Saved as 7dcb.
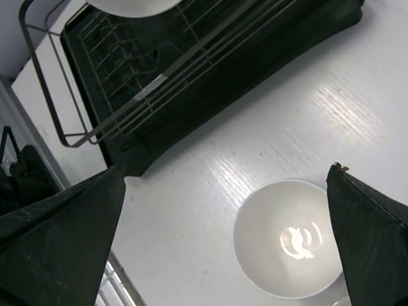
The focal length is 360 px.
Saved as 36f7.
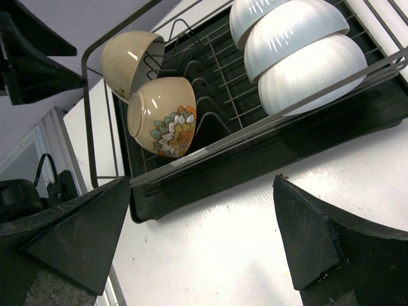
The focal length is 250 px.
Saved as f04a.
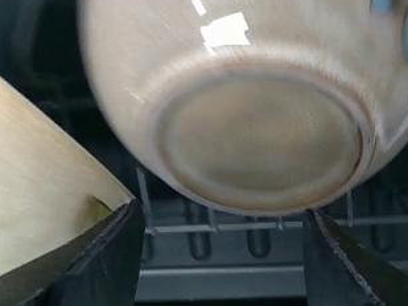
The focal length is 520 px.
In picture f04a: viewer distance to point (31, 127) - 13.8 cm
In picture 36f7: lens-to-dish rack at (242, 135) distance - 25.3 cm
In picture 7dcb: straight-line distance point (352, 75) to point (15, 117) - 63.6 cm
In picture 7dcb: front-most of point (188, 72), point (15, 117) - Point (188, 72)
